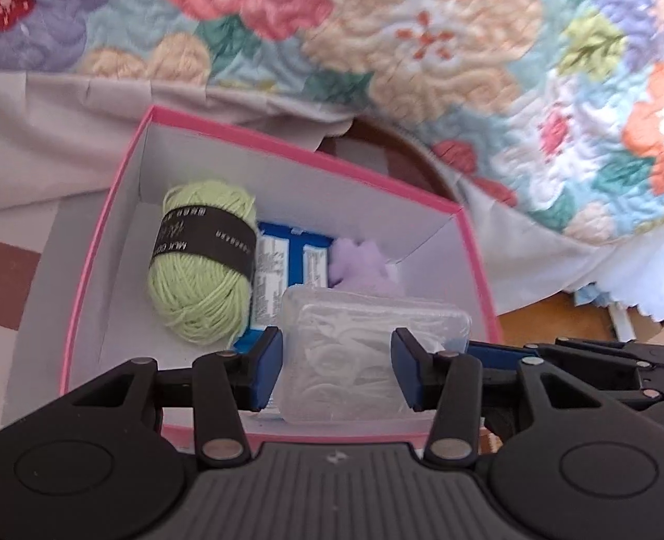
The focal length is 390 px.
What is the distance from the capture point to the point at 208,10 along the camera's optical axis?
231 millimetres

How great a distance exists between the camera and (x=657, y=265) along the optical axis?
0.47 m

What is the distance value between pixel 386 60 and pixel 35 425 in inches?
10.95

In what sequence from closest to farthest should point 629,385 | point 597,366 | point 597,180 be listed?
1. point 629,385
2. point 597,366
3. point 597,180

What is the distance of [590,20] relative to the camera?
204 millimetres

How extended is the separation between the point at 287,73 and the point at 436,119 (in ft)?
0.41

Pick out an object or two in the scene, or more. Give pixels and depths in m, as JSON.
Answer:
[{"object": "blue packet", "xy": [289, 258], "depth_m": 0.331}, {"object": "green yarn ball", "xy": [201, 268], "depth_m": 0.233}, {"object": "pink box", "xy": [279, 143], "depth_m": 0.269}, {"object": "floral quilt", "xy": [383, 28], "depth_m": 0.224}]

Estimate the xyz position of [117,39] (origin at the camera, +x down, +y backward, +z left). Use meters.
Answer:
(-0.162, -0.211, 0.156)

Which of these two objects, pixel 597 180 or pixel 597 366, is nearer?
pixel 597 366

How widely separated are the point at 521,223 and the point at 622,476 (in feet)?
1.16

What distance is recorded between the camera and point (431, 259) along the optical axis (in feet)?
1.21

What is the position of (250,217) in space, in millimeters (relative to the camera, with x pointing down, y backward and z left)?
(-37, -274, 59)

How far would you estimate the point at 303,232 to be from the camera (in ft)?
1.17

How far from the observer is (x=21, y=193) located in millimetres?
234

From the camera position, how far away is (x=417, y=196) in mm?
323

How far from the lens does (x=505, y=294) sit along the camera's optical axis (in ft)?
1.46

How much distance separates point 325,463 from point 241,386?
46 millimetres
